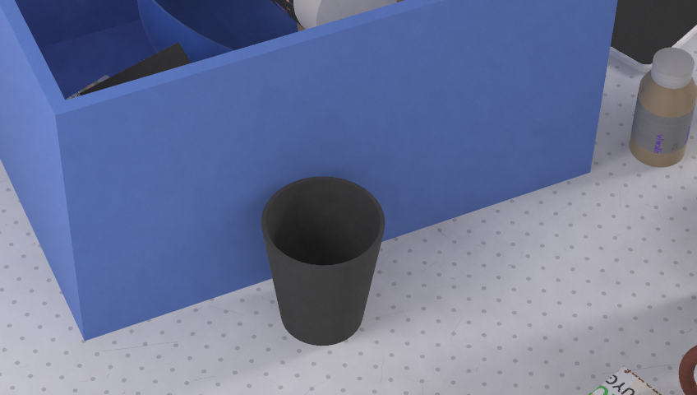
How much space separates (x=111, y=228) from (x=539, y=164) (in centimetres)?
33.5

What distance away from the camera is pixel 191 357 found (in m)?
1.339

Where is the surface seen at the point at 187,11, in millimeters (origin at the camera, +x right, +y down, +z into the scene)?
(-122, -141, 1480)

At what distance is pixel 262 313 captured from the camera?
53.78 inches

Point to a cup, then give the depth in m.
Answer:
(322,237), 1.355 m

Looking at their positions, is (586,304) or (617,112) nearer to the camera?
(586,304)

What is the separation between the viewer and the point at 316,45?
4.071 ft

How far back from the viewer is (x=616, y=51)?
60.77 inches

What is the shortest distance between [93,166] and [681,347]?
0.429m

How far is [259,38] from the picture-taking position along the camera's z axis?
1498 mm

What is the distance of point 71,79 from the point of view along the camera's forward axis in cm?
151.7

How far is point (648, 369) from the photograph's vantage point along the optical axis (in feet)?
4.394

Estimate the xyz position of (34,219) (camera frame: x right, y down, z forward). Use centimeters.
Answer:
(-22.5, 1.6, 139.5)

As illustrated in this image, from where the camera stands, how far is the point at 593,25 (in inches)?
52.98

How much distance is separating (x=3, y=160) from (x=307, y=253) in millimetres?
252

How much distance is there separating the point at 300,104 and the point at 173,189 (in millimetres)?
100

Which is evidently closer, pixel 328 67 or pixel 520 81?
pixel 328 67

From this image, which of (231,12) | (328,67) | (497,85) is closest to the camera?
(328,67)
